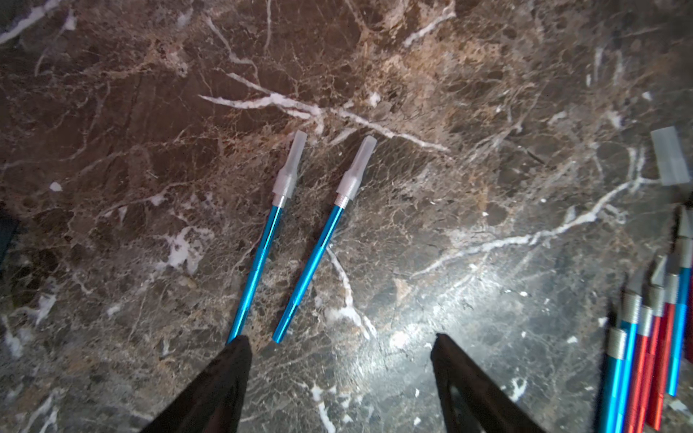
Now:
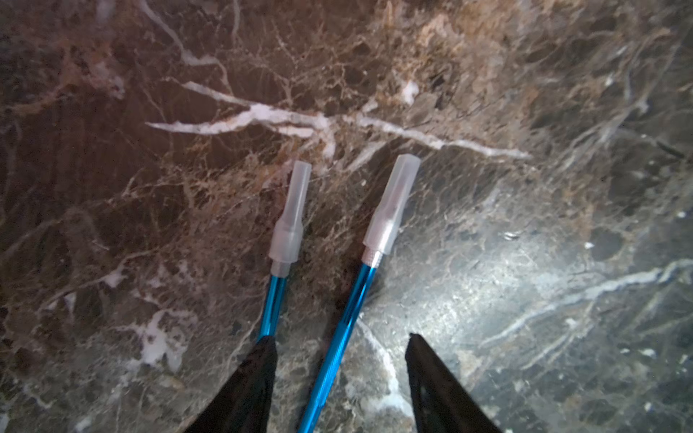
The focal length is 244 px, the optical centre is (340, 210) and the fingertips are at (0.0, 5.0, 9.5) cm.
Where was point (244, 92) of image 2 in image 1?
[267, 84]
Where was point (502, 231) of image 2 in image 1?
[429, 198]
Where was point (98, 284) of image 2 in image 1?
[145, 202]
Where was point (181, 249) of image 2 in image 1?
[209, 184]
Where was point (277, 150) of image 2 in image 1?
[284, 125]
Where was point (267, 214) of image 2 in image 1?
[273, 167]
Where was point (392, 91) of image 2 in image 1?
[363, 97]
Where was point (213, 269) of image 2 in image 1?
[230, 201]
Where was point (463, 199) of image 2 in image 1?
[405, 173]
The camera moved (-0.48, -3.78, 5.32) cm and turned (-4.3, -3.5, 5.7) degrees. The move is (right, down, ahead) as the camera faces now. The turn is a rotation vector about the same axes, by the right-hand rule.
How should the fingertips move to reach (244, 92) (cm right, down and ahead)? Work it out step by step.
Same point in image 1: (267, 84)
Lens distortion: small, but non-square pixels can throw off triangulation
Estimated depth: about 10.7 cm
Right of the camera: about -4.2 cm
Down from the camera: about -4.9 cm
Offset = (right, down, depth) - fingertips = (-4.2, -4.9, 10.7) - (0.0, 5.0, 9.5) = (-4.2, -9.9, 1.2) cm
Would the fingertips close on that exact spot? no
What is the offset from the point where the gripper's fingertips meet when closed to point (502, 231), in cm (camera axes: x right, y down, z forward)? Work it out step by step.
Same point in image 1: (429, 198)
Lens distortion: small
Without the rotation = (429, 198) rotated by (4.3, 3.5, -5.7) degrees = (444, 169)
Disparity in y = 169 - 231 = -62 px
Pixels from centre = 169 - 210 = -41 px
Depth = (focal length * move down - pixels from centre * move ahead) / disparity = (244 * (-3.78) - (-41) * 5.32) / (-62) = (-922.32 - (-218.12)) / (-62) = -704.2 / (-62) = 11.4 cm
Right of the camera = (x - centre x) * depth / focal length = (502 - 340) * 11.4 / 244 = 7.6 cm
Down from the camera = (y - centre y) * depth / focal length = (231 - 210) * 11.4 / 244 = 1.0 cm
Offset = (right, down, depth) - fingertips = (7.6, 1.0, 11.4) - (0.0, 5.0, 9.5) = (7.6, -4.0, 1.9) cm
Would the fingertips close on that exact spot? no
